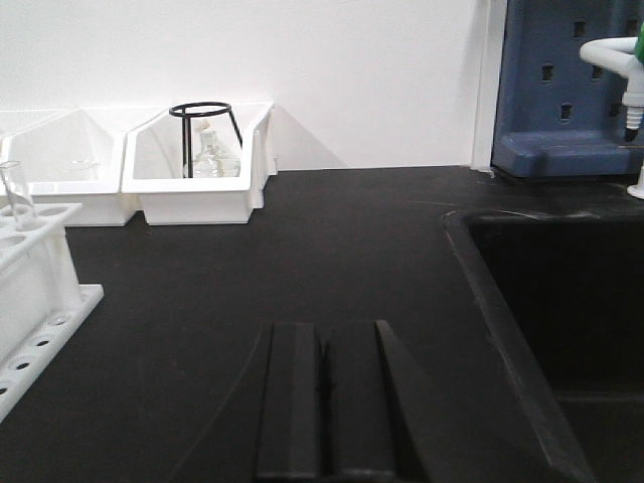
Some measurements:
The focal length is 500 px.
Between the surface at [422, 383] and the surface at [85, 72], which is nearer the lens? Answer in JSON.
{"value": "surface at [422, 383]"}

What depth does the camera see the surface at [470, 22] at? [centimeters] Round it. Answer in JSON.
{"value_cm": 73}

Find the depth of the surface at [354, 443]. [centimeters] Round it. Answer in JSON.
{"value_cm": 8}

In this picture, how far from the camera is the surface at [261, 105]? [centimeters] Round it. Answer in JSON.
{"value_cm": 78}

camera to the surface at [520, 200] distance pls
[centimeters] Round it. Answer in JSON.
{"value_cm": 66}

